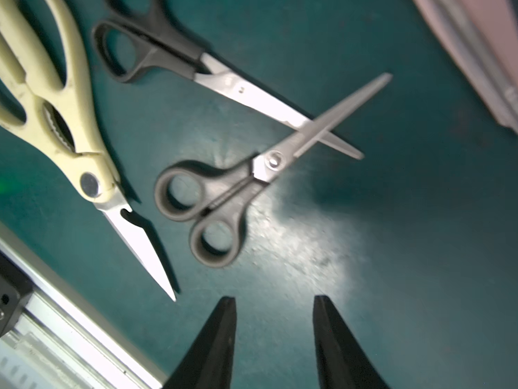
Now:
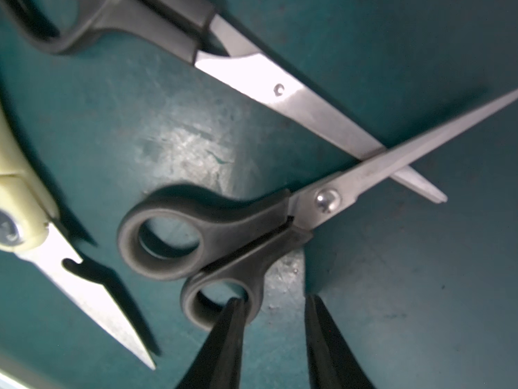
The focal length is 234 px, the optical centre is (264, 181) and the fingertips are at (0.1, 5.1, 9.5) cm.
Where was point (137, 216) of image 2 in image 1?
[165, 174]
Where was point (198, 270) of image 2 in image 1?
[200, 213]
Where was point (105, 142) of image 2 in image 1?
[148, 132]
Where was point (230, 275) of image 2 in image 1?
[220, 217]
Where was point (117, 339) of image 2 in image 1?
[151, 275]
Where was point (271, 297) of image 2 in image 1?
[253, 240]
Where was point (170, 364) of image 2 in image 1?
[186, 301]
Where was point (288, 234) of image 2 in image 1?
[254, 186]
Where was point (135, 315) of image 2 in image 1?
[163, 256]
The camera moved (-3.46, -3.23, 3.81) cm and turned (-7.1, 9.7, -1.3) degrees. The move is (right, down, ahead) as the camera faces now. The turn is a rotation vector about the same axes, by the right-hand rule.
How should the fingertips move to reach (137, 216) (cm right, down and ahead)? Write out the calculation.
Same point in image 1: (165, 174)
Lens distortion: small
Corrected for the turn = (165, 174) rotated by (7.1, -9.7, 1.3) degrees = (113, 140)
Shift in y = 140 - 216 = -76 px
Pixels from centre = 140 - 181 = -41 px
Depth = (focal length × move down - pixels from centre × move ahead) / shift = (234 × (-3.23) - (-41) × 3.81) / (-76) = (-755.82 - (-156.21)) / (-76) = -599.61 / (-76) = 7.9 cm
Right of the camera = (x - centre x) × depth / focal length = (137 - 264) × 7.9 / 234 = -4.3 cm
Down from the camera = (y - centre y) × depth / focal length = (216 - 181) × 7.9 / 234 = 1.2 cm
Offset = (right, down, depth) - fingertips = (-4.3, 1.2, 7.9) - (0.1, 5.1, 9.5) = (-4.4, -3.9, -1.6) cm
Between the fingers? no
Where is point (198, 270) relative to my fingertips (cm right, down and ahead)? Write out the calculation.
Same point in image 1: (200, 213)
Lens distortion: small
Corrected for the turn = (200, 213) rotated by (7.1, -9.7, 1.3) degrees = (155, 183)
Shift in y = 183 - 270 = -87 px
Pixels from centre = 183 - 181 = 2 px
Depth = (focal length × move down - pixels from centre × move ahead) / shift = (234 × (-3.23) - 2 × 3.81) / (-87) = (-755.82 - 7.62) / (-87) = -763.44 / (-87) = 8.8 cm
Right of the camera ≈ -2.5 cm
Down from the camera ≈ 3.1 cm
Offset = (right, down, depth) - fingertips = (-2.5, 3.1, 8.8) - (0.1, 5.1, 9.5) = (-2.6, -2.0, -0.7) cm
Between the fingers? no
